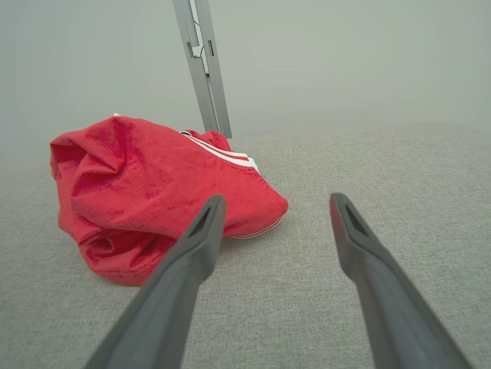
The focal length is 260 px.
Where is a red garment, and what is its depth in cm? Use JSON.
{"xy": [139, 173], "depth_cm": 20.3}
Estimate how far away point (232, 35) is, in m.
0.62
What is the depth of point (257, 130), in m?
0.75
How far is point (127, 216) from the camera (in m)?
0.19
